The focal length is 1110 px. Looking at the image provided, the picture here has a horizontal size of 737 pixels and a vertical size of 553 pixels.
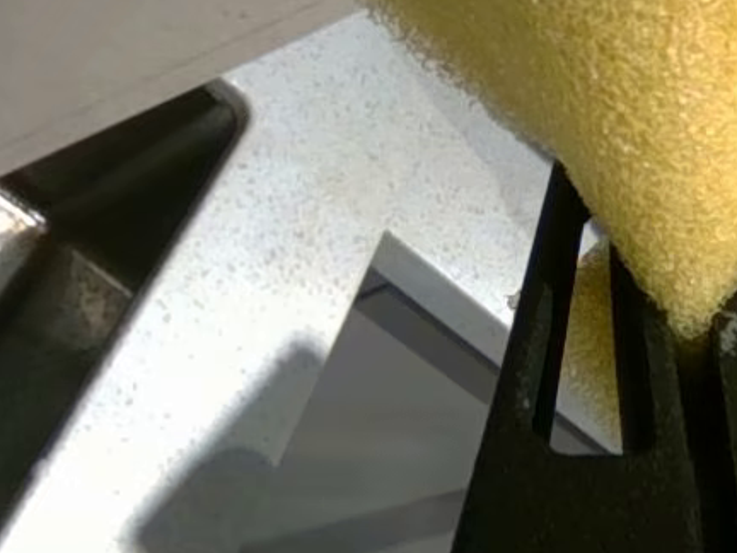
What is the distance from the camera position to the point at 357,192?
67.0cm

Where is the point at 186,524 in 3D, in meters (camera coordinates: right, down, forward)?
(-0.080, 0.112, 0.547)

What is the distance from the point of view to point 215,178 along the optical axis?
61.2 centimetres

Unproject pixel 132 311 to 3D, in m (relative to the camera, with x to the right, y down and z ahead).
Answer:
(-0.110, 0.015, 0.561)

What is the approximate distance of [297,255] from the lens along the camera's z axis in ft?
2.068

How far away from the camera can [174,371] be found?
1.852 ft

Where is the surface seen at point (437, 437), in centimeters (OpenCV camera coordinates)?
(5.7, 12.4, 88.7)

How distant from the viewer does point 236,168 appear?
2.037ft

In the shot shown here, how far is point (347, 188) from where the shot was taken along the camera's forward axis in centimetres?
66.5

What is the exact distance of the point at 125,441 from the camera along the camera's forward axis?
0.541 meters

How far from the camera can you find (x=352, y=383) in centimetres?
85.3

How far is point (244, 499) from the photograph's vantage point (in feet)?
1.865
